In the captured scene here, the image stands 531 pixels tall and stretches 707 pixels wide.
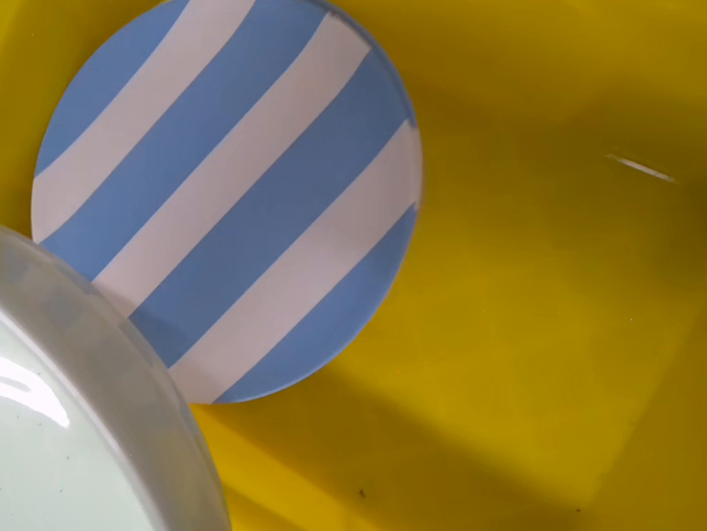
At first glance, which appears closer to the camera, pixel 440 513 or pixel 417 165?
pixel 417 165

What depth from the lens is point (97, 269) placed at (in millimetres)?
232

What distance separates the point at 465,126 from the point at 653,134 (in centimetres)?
7.9

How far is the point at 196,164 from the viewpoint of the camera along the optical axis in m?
0.242

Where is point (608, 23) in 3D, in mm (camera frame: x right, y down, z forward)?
(86, -81, 210)

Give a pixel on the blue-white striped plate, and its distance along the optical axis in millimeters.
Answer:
[227, 182], 241 millimeters

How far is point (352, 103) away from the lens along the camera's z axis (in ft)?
0.803

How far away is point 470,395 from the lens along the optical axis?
0.271m

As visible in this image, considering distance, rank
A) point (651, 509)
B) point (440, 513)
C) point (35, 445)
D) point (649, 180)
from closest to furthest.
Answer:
1. point (35, 445)
2. point (651, 509)
3. point (440, 513)
4. point (649, 180)

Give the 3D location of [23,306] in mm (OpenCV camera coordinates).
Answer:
(-44, 5, 54)

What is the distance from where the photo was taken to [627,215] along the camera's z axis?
0.284 meters

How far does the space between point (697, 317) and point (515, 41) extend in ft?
0.496

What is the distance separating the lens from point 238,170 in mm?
242

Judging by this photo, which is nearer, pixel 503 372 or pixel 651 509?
pixel 651 509

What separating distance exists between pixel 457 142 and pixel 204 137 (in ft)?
0.457

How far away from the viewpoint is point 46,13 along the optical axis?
0.212m

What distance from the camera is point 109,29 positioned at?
257 millimetres
